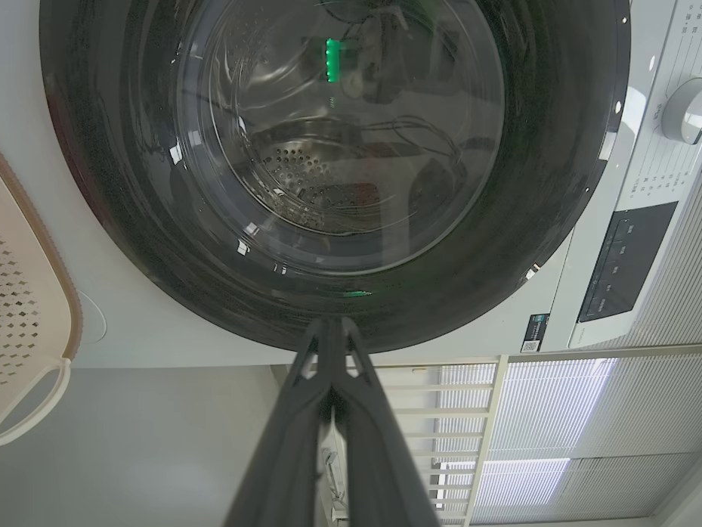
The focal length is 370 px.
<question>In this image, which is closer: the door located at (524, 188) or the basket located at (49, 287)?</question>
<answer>the door</answer>
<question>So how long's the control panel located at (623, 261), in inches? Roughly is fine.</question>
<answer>6 in</answer>
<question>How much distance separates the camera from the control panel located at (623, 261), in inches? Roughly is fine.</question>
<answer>17 in</answer>
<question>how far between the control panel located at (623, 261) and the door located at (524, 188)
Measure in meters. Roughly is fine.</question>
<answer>0.19 m</answer>
